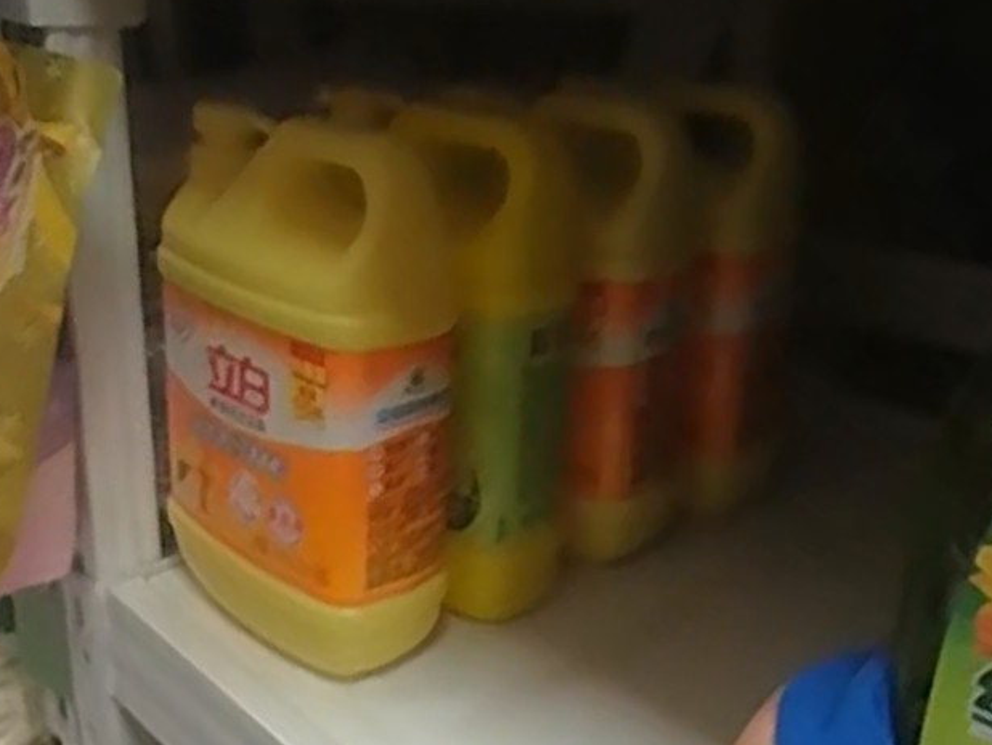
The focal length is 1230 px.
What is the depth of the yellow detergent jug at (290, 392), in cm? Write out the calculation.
Edge pixels: (312, 118), (312, 670)
Physical size ≈ 23.4 cm
Apparent size = 670 − 118 = 552 px
Distance = focal length × physical size / apparent size = 1230 × 23.4 / 552 = 52.1 cm
